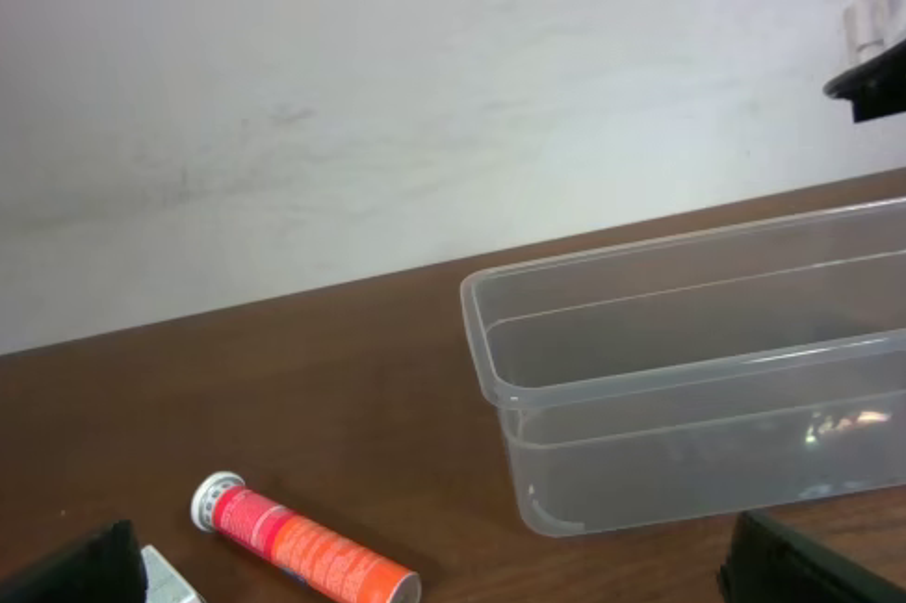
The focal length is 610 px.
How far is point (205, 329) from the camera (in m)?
0.582
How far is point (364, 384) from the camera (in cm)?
45.0
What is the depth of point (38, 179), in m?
0.544
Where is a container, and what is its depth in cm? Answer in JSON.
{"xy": [708, 381], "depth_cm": 24.6}
